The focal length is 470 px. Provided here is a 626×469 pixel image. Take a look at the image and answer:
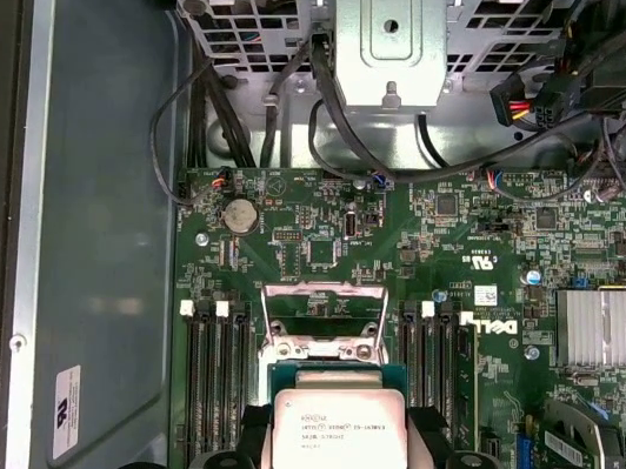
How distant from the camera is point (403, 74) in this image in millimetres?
202

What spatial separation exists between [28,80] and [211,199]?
15.1 centimetres

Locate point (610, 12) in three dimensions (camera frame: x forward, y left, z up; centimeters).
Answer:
(20.5, -13.0, 9.8)

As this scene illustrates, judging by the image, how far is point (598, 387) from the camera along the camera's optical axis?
26.9 cm

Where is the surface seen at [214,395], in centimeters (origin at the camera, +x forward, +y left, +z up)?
(27.2, 5.8, -9.5)

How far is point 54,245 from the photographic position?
6.05 inches

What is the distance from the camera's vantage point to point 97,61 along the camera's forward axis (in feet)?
0.589

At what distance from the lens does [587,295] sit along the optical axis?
26.4 cm

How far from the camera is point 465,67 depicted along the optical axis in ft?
0.930

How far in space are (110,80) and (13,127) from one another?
6.8 centimetres

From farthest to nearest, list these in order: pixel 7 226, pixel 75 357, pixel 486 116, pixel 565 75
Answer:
1. pixel 486 116
2. pixel 565 75
3. pixel 75 357
4. pixel 7 226

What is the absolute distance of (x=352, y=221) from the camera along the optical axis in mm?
269

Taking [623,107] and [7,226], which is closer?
[7,226]

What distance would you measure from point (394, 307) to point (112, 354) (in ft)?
0.507

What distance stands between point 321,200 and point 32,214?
0.172m

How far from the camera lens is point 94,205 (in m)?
0.182

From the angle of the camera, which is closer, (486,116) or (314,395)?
(314,395)

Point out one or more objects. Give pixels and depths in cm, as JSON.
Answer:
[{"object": "motherboard", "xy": [327, 245], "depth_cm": 27.8}, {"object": "cpu", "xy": [339, 449], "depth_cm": 14.4}]
